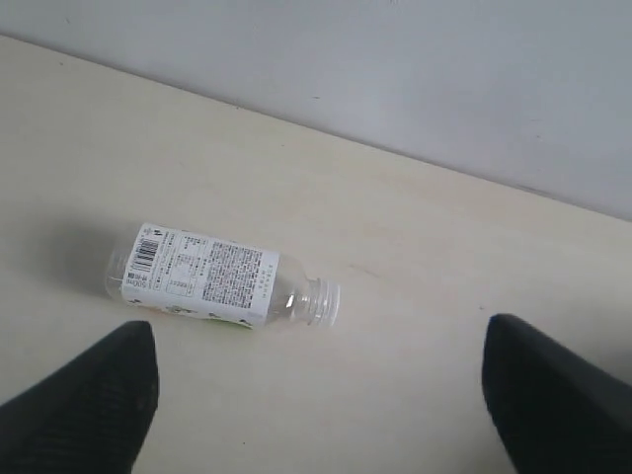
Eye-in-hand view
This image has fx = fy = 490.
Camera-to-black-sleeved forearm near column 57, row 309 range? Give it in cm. not in the image
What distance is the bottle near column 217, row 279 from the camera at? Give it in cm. 37.2
